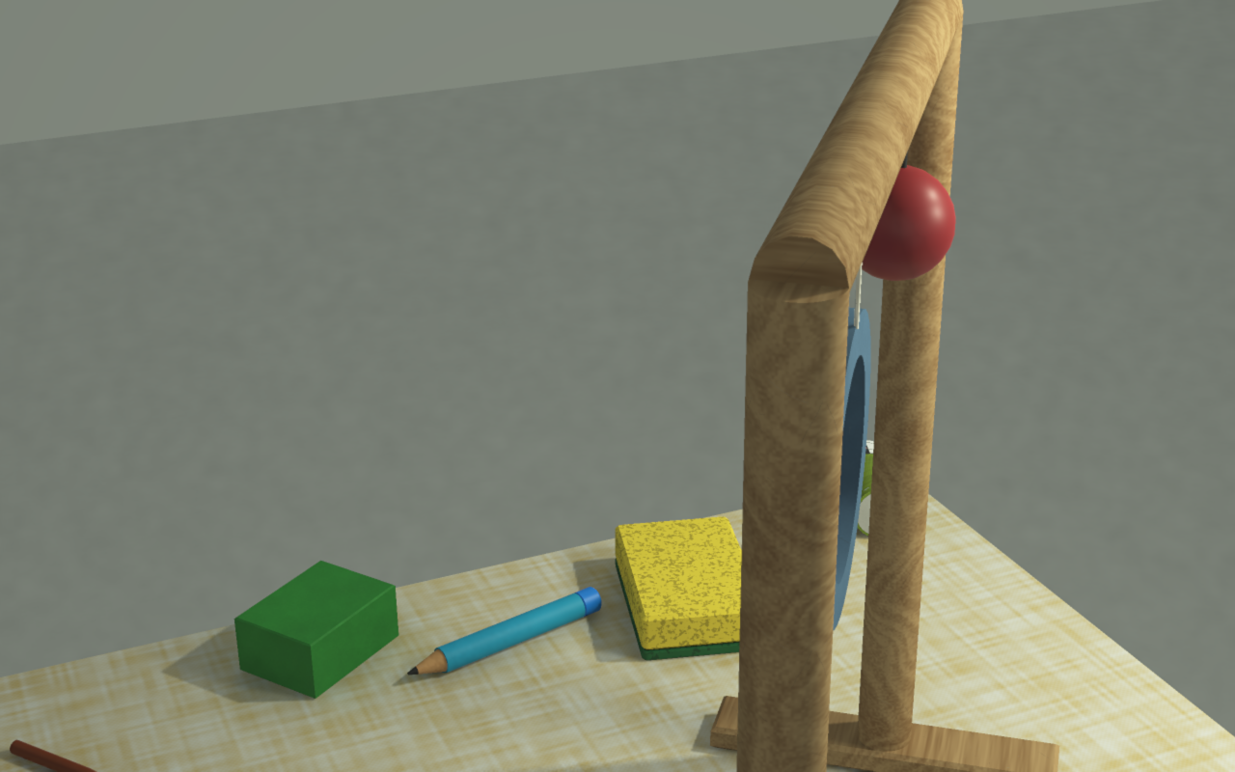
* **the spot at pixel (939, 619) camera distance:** 959 millimetres
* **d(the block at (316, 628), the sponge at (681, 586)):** 189 millimetres
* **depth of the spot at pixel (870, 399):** 3402 millimetres
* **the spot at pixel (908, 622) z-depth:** 807 millimetres
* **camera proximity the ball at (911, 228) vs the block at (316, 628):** the ball
